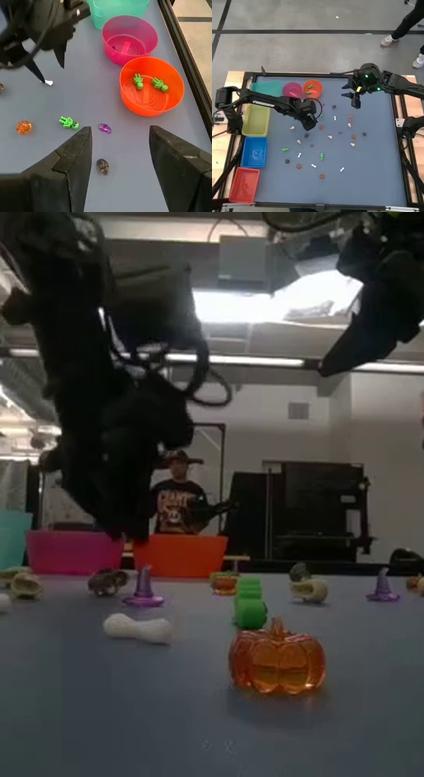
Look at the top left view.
the pink bowl located at <130, 38> lateral offset from jaws	2.2 in right
the orange bowl located at <151, 85> lateral offset from jaws	3.5 in right
wrist frame vert delta from the tool axis to the pink bowl located at <130, 38>	1.8 in up
the pink bowl located at <130, 38> along-axis offset from the fingertips	14.9 in
the orange bowl located at <151, 85> range from camera	15.3 in
